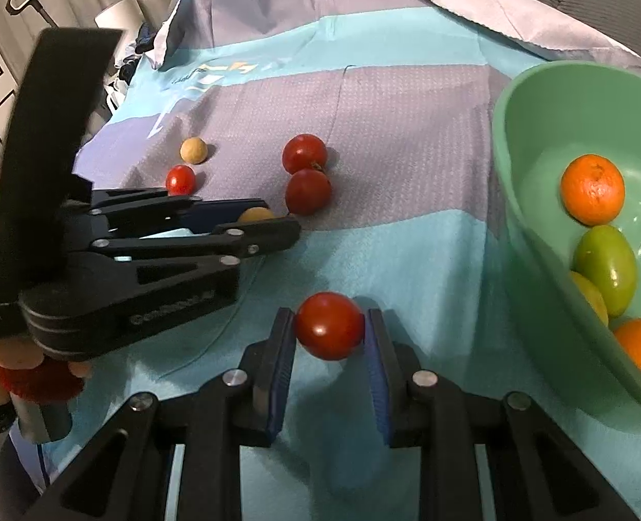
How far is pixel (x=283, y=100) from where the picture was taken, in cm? 26.6
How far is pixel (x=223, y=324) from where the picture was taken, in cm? 16.8
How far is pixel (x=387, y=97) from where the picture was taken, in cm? 22.4
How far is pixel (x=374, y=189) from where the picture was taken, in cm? 18.4
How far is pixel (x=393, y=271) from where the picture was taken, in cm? 14.2
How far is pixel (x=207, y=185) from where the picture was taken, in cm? 24.9
